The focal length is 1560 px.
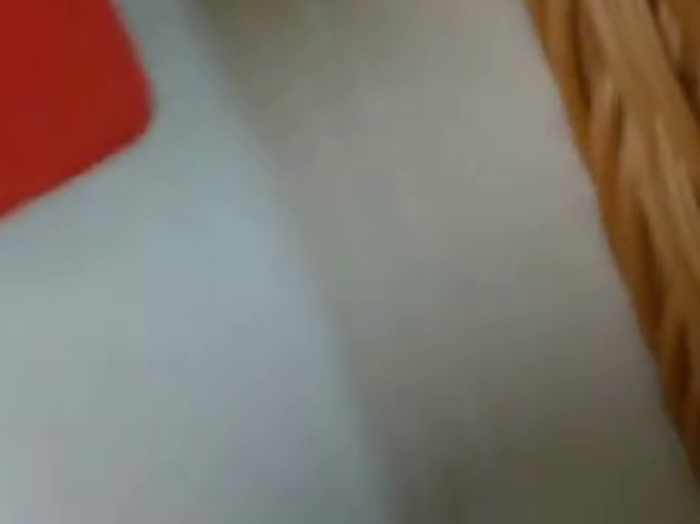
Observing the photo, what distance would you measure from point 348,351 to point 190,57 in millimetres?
33

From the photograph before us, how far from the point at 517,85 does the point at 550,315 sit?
1.01 inches

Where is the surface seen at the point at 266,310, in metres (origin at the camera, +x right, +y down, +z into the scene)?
(-0.008, 0.005, 0.151)

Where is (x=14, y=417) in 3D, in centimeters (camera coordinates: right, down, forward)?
(-2.9, 1.3, 13.5)

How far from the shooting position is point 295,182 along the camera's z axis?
0.15 metres

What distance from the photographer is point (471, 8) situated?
16.8cm

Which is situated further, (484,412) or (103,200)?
(484,412)

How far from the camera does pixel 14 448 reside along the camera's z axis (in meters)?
0.14

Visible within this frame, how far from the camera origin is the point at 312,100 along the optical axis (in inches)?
6.10

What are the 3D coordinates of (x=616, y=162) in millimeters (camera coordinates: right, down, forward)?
(27, -10, 159)

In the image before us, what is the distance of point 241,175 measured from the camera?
5.89 inches

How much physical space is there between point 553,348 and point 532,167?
20 mm

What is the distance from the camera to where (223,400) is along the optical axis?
148 mm

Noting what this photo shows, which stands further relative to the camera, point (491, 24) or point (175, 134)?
point (491, 24)

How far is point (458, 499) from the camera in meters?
0.17

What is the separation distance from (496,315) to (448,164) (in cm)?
1.7

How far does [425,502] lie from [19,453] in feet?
0.15

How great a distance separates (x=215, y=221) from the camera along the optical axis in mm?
148

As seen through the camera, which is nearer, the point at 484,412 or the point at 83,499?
the point at 83,499

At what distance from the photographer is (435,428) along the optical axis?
0.537 ft

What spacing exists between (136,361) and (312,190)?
2.6cm
